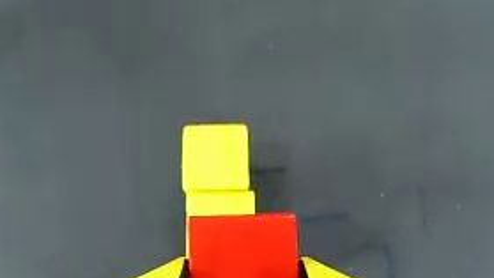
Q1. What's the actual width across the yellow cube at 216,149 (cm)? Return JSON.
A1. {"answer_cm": 3}

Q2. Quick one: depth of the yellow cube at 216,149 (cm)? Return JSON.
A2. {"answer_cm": 17}

